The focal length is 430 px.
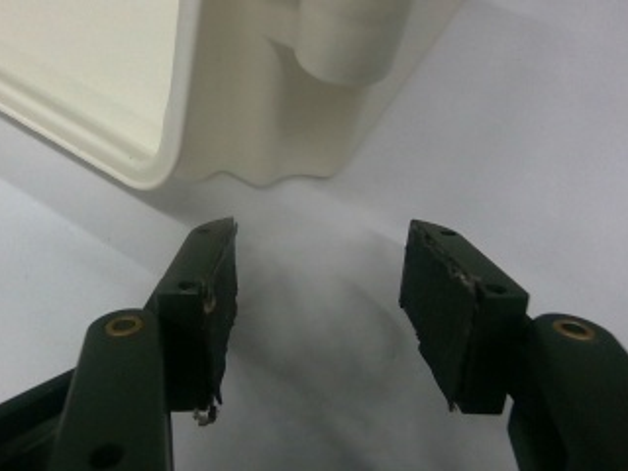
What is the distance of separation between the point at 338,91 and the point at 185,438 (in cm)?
8.6

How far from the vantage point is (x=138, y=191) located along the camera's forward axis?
0.126 m

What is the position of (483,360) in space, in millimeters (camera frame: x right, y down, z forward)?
(28, 21, 74)

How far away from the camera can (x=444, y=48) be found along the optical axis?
0.185 metres

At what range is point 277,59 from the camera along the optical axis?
86 millimetres

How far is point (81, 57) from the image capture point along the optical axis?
0.153m

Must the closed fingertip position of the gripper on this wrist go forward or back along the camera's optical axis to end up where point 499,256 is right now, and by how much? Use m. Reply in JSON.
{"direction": "forward", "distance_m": 0.022}

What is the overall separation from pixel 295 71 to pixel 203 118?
0.078 ft

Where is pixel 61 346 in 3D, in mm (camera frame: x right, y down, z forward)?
(-63, 28, 101)

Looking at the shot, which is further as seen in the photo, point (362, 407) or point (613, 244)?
point (613, 244)

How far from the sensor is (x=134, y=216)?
4.78 inches

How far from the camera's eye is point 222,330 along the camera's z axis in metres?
0.080

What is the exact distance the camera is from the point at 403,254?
130 mm

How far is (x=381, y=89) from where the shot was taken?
0.160m

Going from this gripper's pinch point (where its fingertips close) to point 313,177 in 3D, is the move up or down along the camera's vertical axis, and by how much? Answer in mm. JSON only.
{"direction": "up", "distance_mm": 25}

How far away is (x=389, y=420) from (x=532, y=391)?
0.047 m

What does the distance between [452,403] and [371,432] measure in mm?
33

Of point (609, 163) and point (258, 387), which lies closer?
point (258, 387)

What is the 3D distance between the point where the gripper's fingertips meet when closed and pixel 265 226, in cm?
2.1

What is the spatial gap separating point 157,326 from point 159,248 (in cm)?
5.6

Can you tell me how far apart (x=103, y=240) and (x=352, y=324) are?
0.073 metres

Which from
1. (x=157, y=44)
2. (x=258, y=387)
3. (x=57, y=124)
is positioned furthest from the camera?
(x=157, y=44)

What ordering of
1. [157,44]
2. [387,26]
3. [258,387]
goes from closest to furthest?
1. [387,26]
2. [258,387]
3. [157,44]

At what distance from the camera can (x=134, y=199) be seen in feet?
0.408

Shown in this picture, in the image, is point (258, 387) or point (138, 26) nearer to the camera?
point (258, 387)

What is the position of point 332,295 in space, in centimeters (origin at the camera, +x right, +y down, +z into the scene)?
(0.5, 1.7, 11.9)

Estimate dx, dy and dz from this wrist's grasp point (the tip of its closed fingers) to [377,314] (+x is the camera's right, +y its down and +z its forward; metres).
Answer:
(0.018, 0.015, 0.006)
